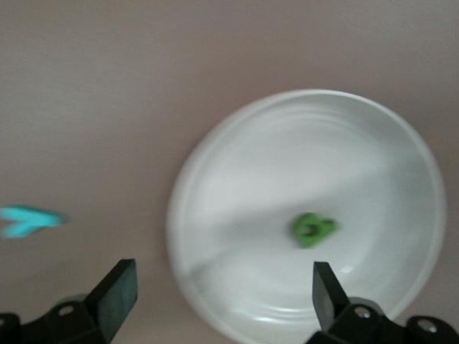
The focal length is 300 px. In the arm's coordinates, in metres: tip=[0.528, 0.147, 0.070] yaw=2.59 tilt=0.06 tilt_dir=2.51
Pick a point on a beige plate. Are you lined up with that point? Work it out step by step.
Beige plate: at (245, 205)
Where the gripper would land: (227, 228)
Gap right in the picture ≈ 0.014 m
Gap up in the picture ≈ 0.017 m
Picture right, in the arm's axes = (cos(yaw), sin(yaw)) = (cos(2.59), sin(2.59)) = (-0.852, 0.524)
Picture up, in the arm's axes = (-sin(yaw), cos(yaw)) = (-0.524, -0.852)
Move = gap right * picture right + gap up * picture up = 0.014 * (-0.852, 0.524) + 0.017 * (-0.524, -0.852) = (-0.021, -0.007) m
Goal = tip + move = (0.528, 0.147) + (-0.021, -0.007) = (0.507, 0.140) m
Length of the move = sqrt((-0.021)^2 + (-0.007)^2) = 0.022 m
Lined up (within 0.02 m)? 0.022 >= 0.02, so no
